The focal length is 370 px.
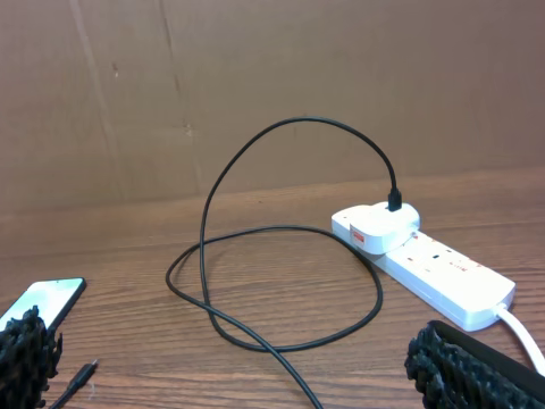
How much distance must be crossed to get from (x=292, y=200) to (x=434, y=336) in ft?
1.614

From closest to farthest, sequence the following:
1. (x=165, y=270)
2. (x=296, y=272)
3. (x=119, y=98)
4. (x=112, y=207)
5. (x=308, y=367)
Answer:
(x=308, y=367) → (x=296, y=272) → (x=165, y=270) → (x=119, y=98) → (x=112, y=207)

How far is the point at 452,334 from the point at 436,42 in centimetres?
54.4

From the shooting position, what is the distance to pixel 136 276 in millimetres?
447

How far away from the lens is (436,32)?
524mm

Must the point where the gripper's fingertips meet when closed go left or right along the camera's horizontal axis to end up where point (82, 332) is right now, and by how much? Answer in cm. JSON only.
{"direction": "left", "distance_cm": 19.0}

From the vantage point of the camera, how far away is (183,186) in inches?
25.41

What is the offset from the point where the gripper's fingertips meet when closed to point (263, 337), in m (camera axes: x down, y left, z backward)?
(0.088, 0.000, -0.243)

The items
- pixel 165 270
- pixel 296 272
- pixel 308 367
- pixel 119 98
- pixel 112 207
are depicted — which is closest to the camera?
pixel 308 367

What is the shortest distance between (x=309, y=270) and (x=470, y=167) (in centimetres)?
35.2

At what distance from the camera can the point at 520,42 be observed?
20.70 inches

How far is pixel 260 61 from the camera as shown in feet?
1.808

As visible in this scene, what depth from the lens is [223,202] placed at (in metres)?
0.611

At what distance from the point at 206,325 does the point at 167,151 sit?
0.353 meters

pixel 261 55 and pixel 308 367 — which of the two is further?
pixel 261 55

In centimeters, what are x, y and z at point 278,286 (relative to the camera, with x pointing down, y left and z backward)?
(8.9, -0.6, -40.0)

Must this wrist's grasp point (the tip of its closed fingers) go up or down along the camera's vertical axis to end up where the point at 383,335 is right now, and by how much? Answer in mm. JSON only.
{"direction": "down", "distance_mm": 78}

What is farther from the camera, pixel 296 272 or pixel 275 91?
pixel 275 91

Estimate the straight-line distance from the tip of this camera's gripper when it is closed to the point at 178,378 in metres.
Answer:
0.250

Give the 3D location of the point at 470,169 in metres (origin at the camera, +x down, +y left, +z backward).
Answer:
(-0.055, -0.310, -0.605)

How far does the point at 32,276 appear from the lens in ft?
1.544

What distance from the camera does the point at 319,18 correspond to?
1.716 feet

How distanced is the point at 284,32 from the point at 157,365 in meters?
0.462

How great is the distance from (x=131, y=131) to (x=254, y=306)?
1.289 feet

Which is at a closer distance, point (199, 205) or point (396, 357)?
point (396, 357)

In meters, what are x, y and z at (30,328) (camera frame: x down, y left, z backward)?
(0.028, 0.055, -0.079)

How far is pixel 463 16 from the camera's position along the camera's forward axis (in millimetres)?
515
